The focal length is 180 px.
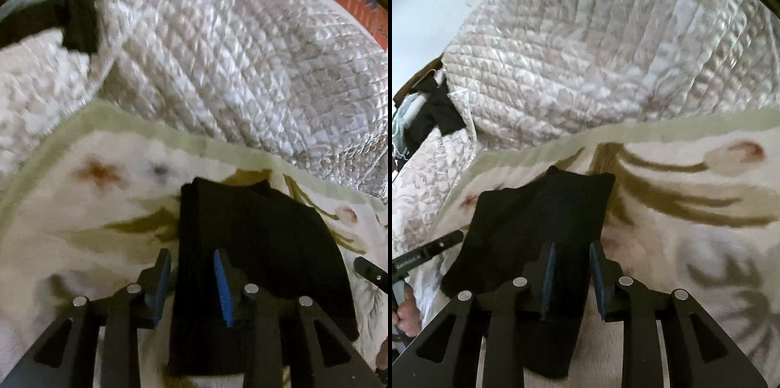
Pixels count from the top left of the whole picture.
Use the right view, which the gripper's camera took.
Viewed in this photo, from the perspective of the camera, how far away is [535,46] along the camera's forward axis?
0.284 m

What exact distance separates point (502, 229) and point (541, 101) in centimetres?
28.7

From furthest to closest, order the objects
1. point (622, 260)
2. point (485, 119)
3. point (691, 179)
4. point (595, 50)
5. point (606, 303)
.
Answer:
point (485, 119), point (595, 50), point (691, 179), point (622, 260), point (606, 303)

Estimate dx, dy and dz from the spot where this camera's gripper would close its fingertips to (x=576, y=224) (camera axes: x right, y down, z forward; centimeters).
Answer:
(0.1, -1.4, 3.5)

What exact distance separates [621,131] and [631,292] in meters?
0.264

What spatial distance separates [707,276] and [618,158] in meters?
0.186

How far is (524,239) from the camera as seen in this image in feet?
0.573

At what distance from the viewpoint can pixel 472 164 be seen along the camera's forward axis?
42.9 cm

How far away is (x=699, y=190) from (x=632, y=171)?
87 millimetres

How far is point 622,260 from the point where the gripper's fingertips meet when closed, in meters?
0.052

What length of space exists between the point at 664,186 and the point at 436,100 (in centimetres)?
64.6

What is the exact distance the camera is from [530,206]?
0.668 feet

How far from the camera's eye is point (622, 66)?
0.883 feet

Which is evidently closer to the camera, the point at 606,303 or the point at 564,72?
the point at 606,303

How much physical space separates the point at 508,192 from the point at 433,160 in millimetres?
326

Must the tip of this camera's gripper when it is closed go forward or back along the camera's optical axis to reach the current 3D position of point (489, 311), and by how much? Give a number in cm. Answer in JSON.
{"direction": "back", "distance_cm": 6.8}

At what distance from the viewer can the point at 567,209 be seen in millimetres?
178

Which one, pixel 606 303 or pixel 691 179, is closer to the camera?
pixel 606 303

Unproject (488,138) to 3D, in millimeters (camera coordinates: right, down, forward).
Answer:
(-273, -160, 455)

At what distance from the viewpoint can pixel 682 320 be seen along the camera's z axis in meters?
0.052

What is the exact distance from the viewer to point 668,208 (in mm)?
170

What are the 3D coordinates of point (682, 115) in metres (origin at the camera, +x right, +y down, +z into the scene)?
(0.181, -0.147, 0.287)

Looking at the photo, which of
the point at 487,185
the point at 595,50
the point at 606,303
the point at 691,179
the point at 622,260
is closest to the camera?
the point at 606,303

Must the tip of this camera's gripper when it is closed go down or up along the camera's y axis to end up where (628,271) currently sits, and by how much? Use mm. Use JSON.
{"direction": "down", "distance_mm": 24}

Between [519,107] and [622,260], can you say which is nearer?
[622,260]

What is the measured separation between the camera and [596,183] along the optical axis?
0.642ft

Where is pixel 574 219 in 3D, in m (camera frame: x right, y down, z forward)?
(-0.011, 0.023, 0.167)
